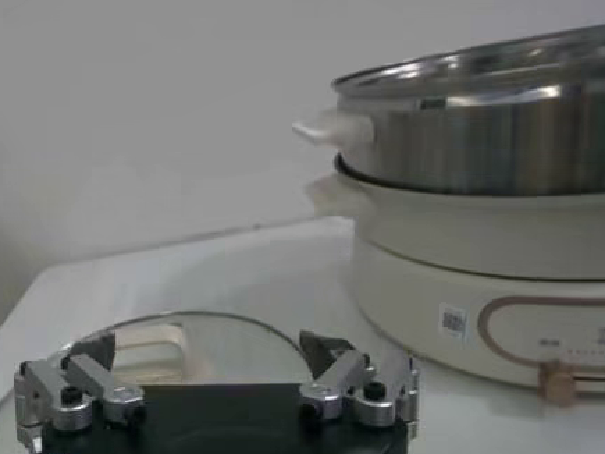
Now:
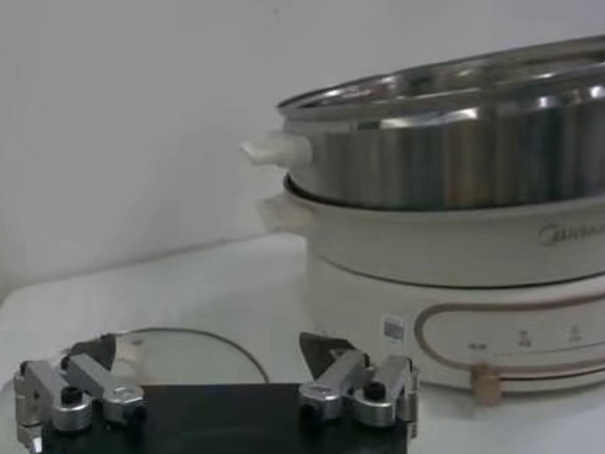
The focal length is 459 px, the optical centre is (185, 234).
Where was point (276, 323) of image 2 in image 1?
[317, 311]
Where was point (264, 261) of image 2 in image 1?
[302, 247]
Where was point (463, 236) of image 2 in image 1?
[542, 223]
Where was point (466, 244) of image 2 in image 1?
[544, 232]
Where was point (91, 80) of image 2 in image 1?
[129, 56]
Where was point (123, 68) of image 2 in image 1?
[162, 45]
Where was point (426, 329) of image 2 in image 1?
[491, 322]
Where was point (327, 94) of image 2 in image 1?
[386, 72]
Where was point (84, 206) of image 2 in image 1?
[117, 186]
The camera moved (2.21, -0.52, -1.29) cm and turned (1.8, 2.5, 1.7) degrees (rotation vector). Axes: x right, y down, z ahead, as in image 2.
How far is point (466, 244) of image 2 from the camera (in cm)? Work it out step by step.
Match in image 1: (544, 232)
Lens distortion: small
Without the rotation = (544, 232) rotated by (-1.8, -2.5, -1.7) degrees = (513, 236)
Disparity in x = 513 - 466 = 47 px
Pixels from centre = 513 - 185 = 328 px
Depth = (focal length · move right - pixels from centre · move ahead) / disparity = (459 · 2.21 - 328 · (-1.29)) / 47 = (1014.39 - (-423.12)) / 47 = 1437.51 / 47 = 30.6 cm
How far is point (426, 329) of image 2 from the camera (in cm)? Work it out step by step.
Match in image 1: (491, 322)
Lens distortion: small
Without the rotation = (491, 322) rotated by (-1.8, -2.5, -1.7) degrees = (467, 326)
Disparity in x = 467 - 426 = 41 px
Pixels from centre = 467 - 185 = 282 px
Depth = (focal length · move right - pixels from centre · move ahead) / disparity = (459 · 2.21 - 282 · (-1.29)) / 41 = (1014.39 - (-363.78)) / 41 = 1378.17 / 41 = 33.6 cm
